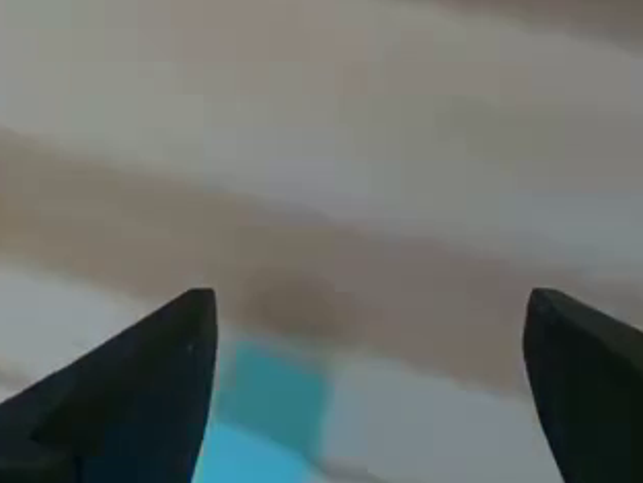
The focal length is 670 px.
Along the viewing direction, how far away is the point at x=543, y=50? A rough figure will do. It's roughly 141 mm from the lens.
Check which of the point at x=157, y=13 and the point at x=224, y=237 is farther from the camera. The point at x=224, y=237 lies farther out.
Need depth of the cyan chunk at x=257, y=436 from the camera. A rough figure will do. It's 166 mm away.
